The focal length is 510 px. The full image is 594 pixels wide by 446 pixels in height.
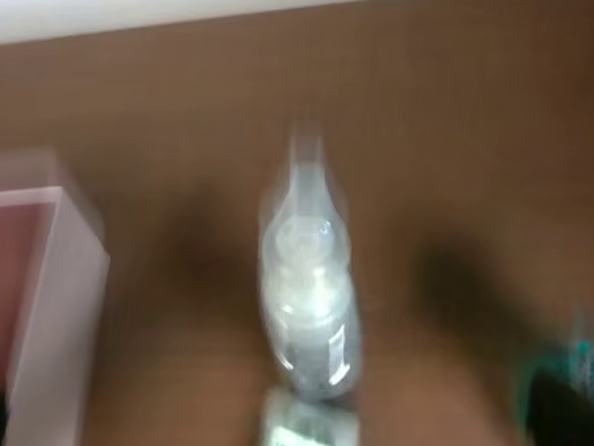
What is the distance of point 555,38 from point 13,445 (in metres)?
0.559

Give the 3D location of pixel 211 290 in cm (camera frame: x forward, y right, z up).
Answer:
(37.9, -6.4, -5.0)

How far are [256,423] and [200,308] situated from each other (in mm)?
91

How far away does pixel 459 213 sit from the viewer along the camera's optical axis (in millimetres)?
407

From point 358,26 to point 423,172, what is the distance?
8.22 inches

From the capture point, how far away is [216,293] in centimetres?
37.7

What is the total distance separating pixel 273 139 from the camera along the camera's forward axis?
1.520 feet

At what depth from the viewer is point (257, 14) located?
1.884 feet

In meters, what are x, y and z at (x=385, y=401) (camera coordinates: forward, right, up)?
(0.329, 0.054, -0.111)

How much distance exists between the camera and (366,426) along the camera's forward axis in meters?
0.320

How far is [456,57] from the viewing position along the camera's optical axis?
1.674 ft

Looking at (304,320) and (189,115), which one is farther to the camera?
(189,115)

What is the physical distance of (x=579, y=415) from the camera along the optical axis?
0.082m

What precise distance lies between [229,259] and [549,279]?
0.227 m

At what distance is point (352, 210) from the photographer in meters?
0.413

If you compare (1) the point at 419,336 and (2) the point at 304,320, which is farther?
(1) the point at 419,336

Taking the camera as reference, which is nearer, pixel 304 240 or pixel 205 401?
pixel 304 240

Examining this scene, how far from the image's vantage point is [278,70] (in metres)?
0.518

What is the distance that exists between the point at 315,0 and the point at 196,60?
0.531 ft

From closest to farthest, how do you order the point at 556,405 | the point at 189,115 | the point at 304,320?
the point at 556,405, the point at 304,320, the point at 189,115

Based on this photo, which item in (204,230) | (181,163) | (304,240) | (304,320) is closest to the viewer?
(304,240)

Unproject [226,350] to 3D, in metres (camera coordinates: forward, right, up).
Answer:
(0.351, -0.050, -0.088)

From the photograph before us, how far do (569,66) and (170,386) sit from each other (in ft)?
1.469
